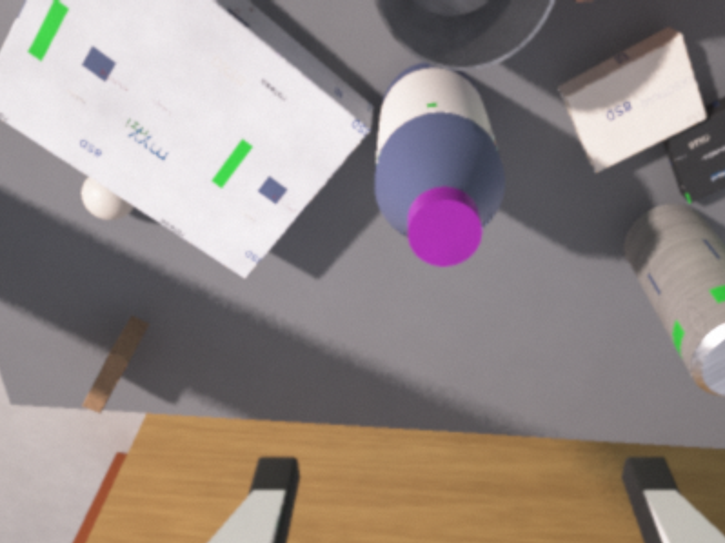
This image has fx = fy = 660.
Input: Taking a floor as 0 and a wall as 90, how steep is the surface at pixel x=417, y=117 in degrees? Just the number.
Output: 90
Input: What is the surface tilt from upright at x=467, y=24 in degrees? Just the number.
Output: 5
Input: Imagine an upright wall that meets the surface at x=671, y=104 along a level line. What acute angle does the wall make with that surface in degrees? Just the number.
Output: 90
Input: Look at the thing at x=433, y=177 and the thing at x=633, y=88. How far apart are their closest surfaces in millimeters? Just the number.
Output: 44
